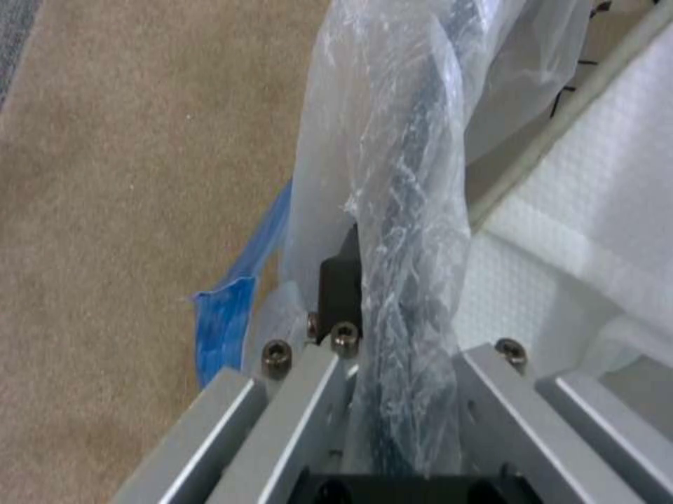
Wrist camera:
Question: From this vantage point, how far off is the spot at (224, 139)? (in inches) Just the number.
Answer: 16.3

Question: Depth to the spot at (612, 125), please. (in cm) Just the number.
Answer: 15.2

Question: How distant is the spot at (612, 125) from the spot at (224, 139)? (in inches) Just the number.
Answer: 14.7

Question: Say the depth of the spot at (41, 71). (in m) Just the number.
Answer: 0.395

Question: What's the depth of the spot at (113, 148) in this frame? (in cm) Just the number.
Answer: 38.8

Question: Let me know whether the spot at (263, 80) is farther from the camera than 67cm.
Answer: no

